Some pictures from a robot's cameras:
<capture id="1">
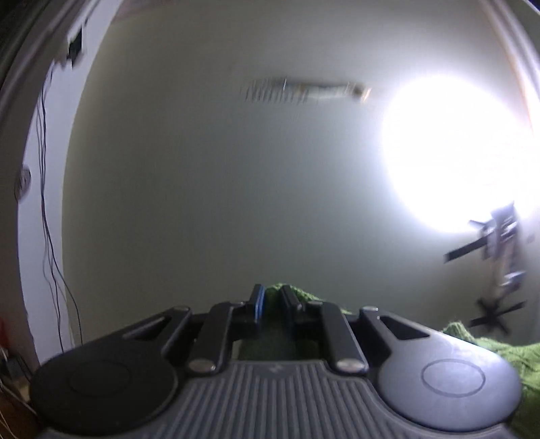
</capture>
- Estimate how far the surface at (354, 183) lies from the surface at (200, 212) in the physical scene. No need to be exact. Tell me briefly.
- 38 cm or so.
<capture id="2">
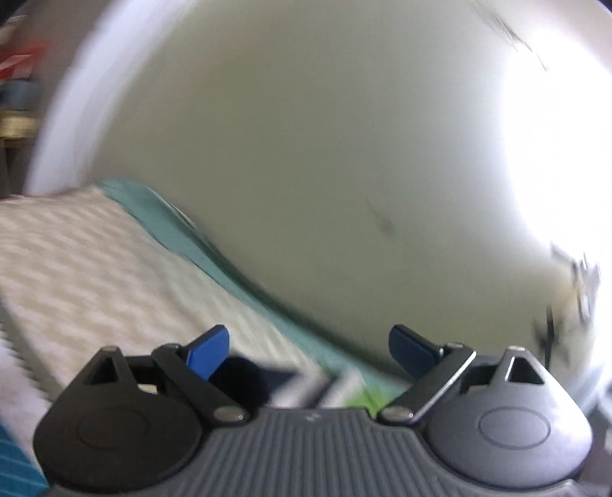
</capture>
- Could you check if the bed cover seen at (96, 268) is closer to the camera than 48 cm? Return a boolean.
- true
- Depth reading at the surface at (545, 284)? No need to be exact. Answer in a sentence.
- The surface at (545, 284) sits about 47 cm away.
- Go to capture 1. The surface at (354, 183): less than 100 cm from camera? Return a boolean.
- true
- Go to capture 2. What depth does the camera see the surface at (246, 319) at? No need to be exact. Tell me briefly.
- 34 cm.
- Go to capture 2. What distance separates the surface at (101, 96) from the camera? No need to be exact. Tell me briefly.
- Maybe 36 cm.
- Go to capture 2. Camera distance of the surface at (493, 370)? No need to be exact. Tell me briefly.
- Roughly 8 cm from the viewpoint.
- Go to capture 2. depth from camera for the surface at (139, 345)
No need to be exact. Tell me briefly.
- Around 20 cm.
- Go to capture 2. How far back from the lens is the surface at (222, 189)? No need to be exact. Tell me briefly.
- Roughly 44 cm.
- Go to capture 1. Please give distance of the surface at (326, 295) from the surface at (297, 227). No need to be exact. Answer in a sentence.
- That's roughly 17 cm.
